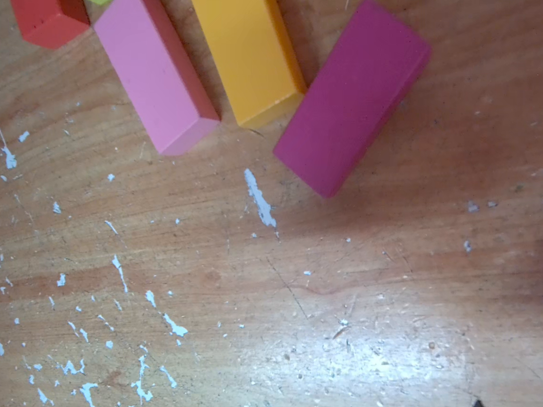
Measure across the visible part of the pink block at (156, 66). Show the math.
Real size ≈ 3.2 cm
Endpoints: (123, 84), (185, 52)
Apparent size = √((185 − 123)² + (84 − 52)²) = 70 px
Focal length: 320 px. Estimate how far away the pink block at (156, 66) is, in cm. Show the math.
Depth = focal length × real size / apparent size = 320 × 3.2 / 70 = 14.6 cm
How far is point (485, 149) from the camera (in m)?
0.119
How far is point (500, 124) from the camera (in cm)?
11.6
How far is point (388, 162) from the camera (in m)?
0.131
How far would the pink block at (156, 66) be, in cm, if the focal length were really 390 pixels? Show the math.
Depth = focal length × real size / apparent size = 390 × 3.2 / 70 = 17.8 cm
